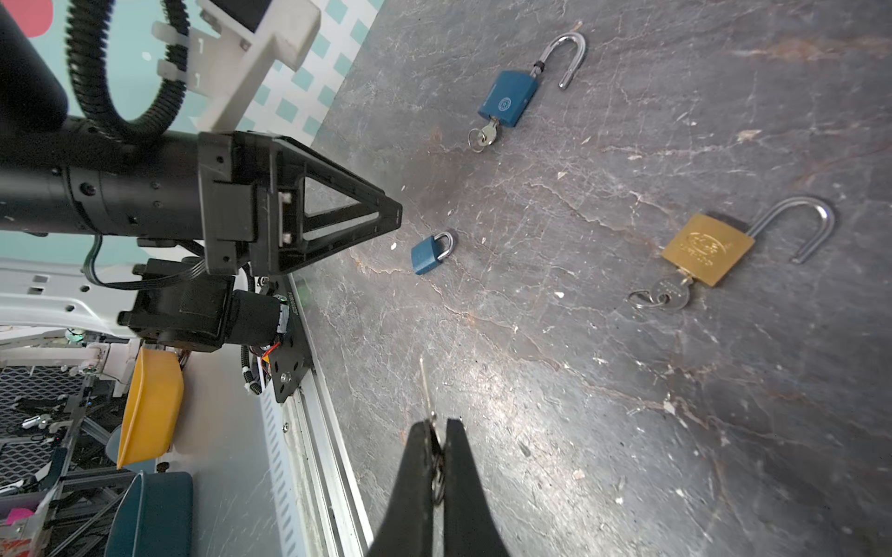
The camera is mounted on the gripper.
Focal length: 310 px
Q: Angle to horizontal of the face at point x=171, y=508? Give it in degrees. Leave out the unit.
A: 74
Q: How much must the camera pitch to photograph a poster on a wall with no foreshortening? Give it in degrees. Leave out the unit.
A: 47
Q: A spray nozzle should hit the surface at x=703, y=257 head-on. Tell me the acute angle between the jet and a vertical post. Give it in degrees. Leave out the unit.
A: 3
